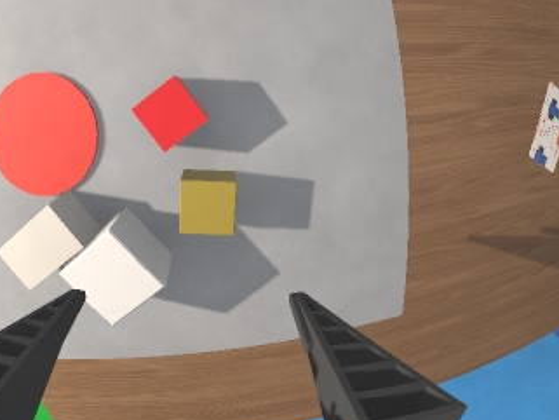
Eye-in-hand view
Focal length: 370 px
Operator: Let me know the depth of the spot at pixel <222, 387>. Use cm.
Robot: 35.3cm.
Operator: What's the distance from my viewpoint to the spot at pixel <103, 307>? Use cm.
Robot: 24.4cm.
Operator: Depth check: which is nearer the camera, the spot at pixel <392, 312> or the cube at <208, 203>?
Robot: The cube at <208, 203>.
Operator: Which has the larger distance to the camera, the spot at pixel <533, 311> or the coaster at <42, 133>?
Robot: The spot at pixel <533, 311>.
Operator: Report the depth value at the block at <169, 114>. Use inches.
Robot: 9.1in.
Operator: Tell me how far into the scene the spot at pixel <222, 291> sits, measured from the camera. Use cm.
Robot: 31.7cm.
